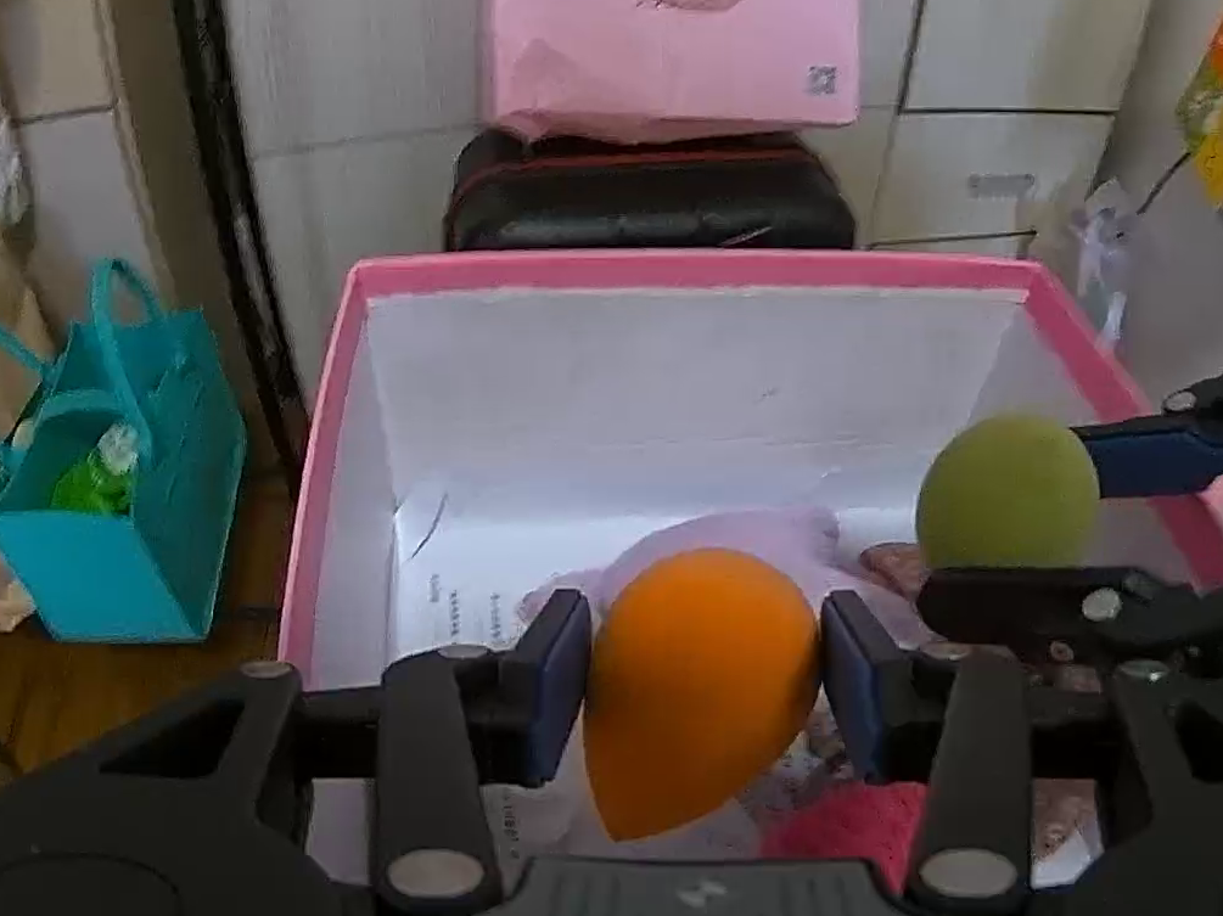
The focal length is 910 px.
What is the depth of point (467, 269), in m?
0.233
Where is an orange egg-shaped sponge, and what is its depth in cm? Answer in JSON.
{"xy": [699, 696], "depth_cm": 13.1}
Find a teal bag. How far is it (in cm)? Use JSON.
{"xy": [114, 501], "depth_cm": 67.2}
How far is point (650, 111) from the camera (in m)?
0.719
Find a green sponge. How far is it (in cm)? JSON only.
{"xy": [1009, 489], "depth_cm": 17.3}
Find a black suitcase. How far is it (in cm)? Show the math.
Pixel: (650, 197)
Opposite edges: (452, 189), (839, 189)
Apparent size = 839 − 452 = 387 px
True size ≈ 34.0 cm
Distance = focal length × true size ÷ apparent size = 910 × 34.0 ÷ 387 = 79.9 cm
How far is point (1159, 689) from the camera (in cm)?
9.0
